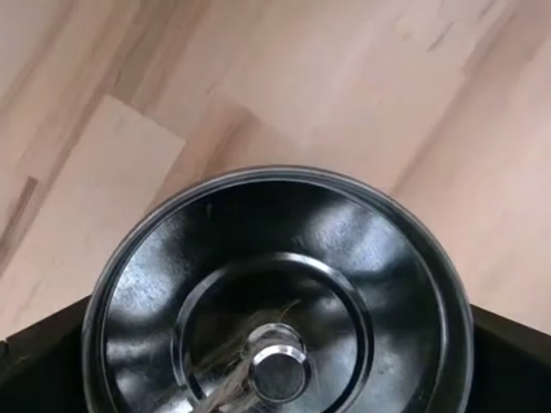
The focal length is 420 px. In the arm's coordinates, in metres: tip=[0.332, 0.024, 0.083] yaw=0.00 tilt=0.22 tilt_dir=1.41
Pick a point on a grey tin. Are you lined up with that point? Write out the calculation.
Grey tin: at (276, 329)
Going straight down, the gripper lands at: (269, 311)
Error right in the picture ≈ -0.002 m
Error up in the picture ≈ 0.004 m
Picture right, in the arm's axes = (cos(yaw), sin(yaw)) = (cos(0.00), sin(0.00)) = (1.000, 0.000)
Picture up, in the arm's axes = (-sin(yaw), cos(yaw)) = (0.000, 1.000)
Move = error right × picture right + error up × picture up = -0.002 × (1.000, 0.000) + 0.004 × (0.000, 1.000) = (-0.002, 0.004) m
Goal = tip + move = (0.332, 0.024) + (-0.002, 0.004) = (0.330, 0.028) m
Distance to move = √((-0.002)² + 0.004²) = 0.004 m
Lined up (within 0.02 m)? 0.004 < 0.02, so yes
